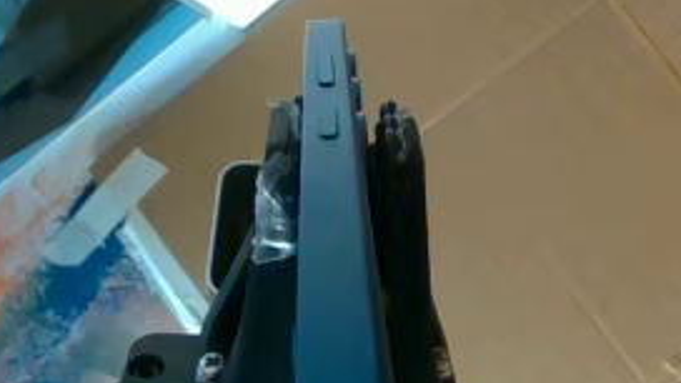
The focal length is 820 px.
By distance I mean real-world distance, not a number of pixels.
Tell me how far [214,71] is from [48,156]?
0.237 meters

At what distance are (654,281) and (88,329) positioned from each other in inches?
26.11

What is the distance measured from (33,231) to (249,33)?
366 mm

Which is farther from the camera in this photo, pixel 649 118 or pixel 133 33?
pixel 133 33

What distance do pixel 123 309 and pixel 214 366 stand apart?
2.846 ft

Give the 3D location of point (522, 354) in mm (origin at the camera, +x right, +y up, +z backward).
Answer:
(202, -182, -910)

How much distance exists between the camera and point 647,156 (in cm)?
88.5

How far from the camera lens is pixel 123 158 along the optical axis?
980mm

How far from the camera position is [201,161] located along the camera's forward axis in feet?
3.166

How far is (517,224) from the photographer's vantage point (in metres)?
0.913

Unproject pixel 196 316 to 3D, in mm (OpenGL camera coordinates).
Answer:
(-172, -149, -962)

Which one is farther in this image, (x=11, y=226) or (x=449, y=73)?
(x=11, y=226)

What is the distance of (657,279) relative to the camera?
0.882 metres

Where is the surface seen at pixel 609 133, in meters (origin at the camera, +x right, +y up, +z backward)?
(0.292, 0.063, -0.893)

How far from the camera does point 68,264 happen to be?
3.266 feet

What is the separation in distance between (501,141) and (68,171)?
20.55 inches

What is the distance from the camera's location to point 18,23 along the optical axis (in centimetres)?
97.3

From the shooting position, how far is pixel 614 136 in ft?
2.924

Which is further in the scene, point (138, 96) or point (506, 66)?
point (138, 96)

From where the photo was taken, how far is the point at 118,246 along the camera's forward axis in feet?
3.227

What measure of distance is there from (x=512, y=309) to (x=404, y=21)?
0.349m
